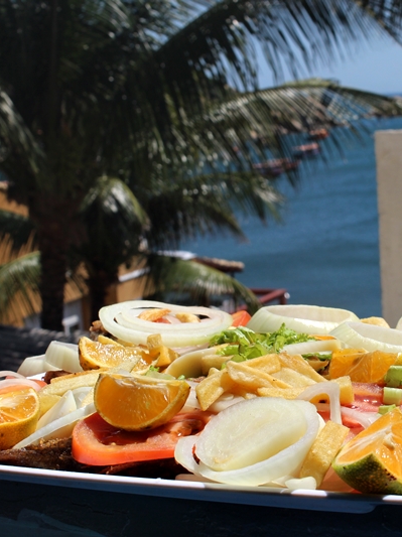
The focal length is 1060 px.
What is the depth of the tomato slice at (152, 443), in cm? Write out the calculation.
Edges: (72, 432), (202, 429)
Physical span ≈ 6.0 cm
Span in pixels = √((202 − 72)² + (432 − 429)²) = 130 px
Distance = focal length × physical span / span in pixels = 1060 × 6.0 / 130 = 48.9 cm
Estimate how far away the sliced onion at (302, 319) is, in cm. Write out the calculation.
Edges: (250, 318), (358, 321)
Physical span ≈ 6.5 cm
Span in pixels = √((358 − 250)² + (321 − 318)²) = 108 px
Distance = focal length × physical span / span in pixels = 1060 × 6.5 / 108 = 63.8 cm
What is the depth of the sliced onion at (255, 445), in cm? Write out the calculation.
Edges: (176, 460), (321, 418)
Physical span ≈ 6.3 cm
Span in pixels = √((321 − 176)² + (460 − 418)²) = 151 px
Distance = focal length × physical span / span in pixels = 1060 × 6.3 / 151 = 44.2 cm
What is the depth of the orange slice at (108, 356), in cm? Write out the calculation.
Edges: (78, 352), (143, 353)
Physical span ≈ 3.7 cm
Span in pixels = √((143 − 78)² + (353 − 352)²) = 65 px
Distance = focal length × physical span / span in pixels = 1060 × 3.7 / 65 = 60.3 cm
